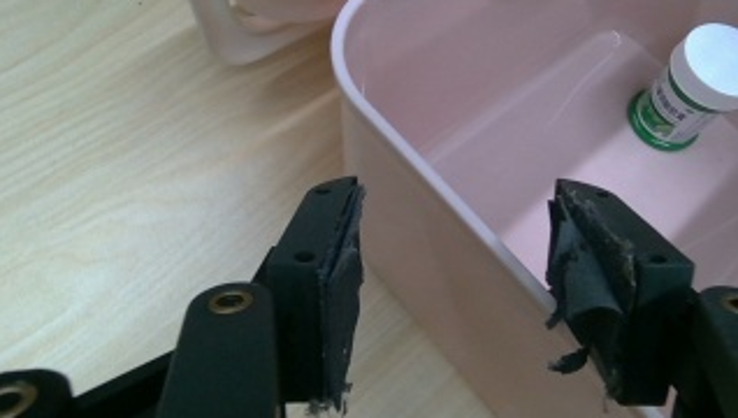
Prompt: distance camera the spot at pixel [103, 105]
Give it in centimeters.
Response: 25.4 centimeters

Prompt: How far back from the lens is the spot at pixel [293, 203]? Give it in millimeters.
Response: 238 millimeters

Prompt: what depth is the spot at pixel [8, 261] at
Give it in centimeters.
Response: 22.5 centimeters

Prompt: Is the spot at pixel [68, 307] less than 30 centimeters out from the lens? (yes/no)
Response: yes

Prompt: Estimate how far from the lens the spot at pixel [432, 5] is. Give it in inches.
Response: 5.7 inches

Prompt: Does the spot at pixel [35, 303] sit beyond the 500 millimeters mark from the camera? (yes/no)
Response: no

